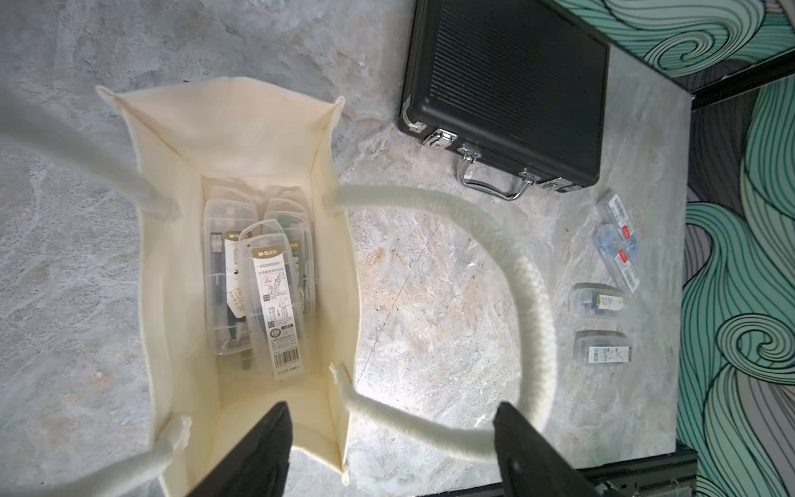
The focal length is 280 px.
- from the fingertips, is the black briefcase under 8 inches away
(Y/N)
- N
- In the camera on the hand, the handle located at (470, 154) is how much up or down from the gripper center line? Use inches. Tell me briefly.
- 1.2 inches up in the wrist view.
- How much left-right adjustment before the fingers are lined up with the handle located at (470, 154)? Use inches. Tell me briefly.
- Something like 4.1 inches to the right.
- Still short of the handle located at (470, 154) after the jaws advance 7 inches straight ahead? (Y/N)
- Y
